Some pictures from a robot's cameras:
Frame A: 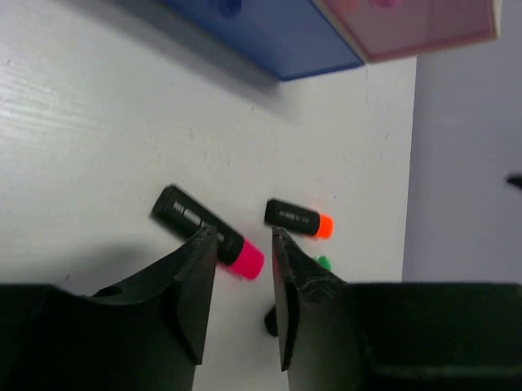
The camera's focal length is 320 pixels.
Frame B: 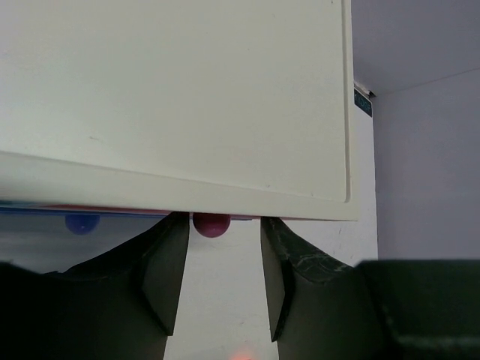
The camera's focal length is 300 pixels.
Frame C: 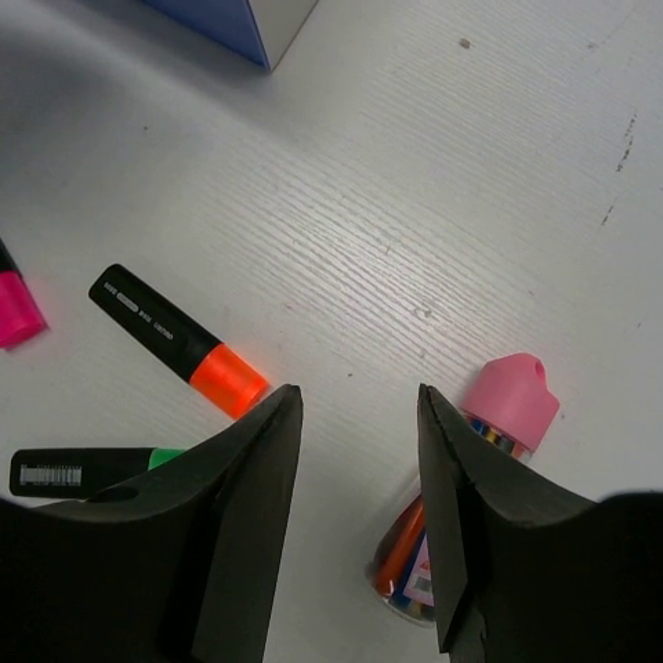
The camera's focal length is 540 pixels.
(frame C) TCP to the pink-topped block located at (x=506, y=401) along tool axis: 2 in
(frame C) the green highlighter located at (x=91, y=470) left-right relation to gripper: left
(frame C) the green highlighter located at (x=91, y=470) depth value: 11 in
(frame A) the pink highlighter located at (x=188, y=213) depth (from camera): 8 in
